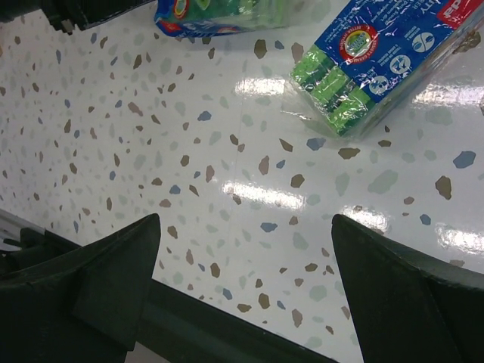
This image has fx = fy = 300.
Input: In an image editor, if I drag the red label at pixel column 456, row 15 horizontally until it overlaps the gripper, which direction, right or left, do I drag?
Output: Left
Input: Which way would a fan aimed from the green-blue sponge pack at pixel column 380, row 47 at the red label at pixel column 456, row 15 push the air, right or left as seen by the camera?
Output: Right
Input: To spot the green-blue sponge pack at pixel column 380, row 47 near the end of an edge-to-edge sweep of the photo, should the sweep begin at the left or right edge?
Output: Left
